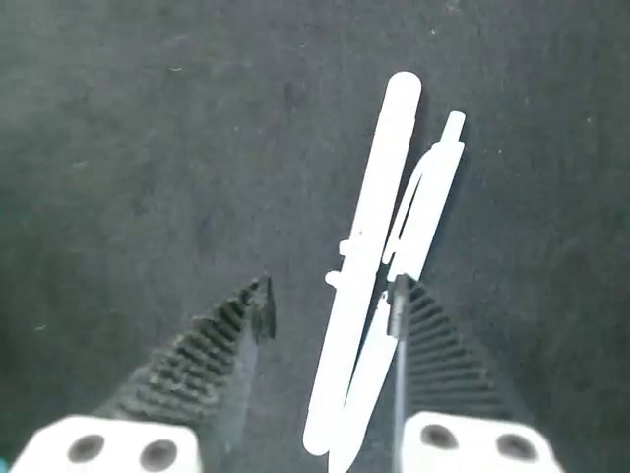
**Estimate the real-world distance between pixel column 35, row 179 and pixel column 435, row 80. Measure in cm.**
15.5 centimeters

**What's the depth to pixel column 160, row 215 in cm?**
17.0 centimeters

**Give me the range from the camera to pixel column 435, row 80. Measure in cm.**
16.4 centimeters

**From the camera, how far is pixel column 273, row 30 in cm?**
16.4 centimeters

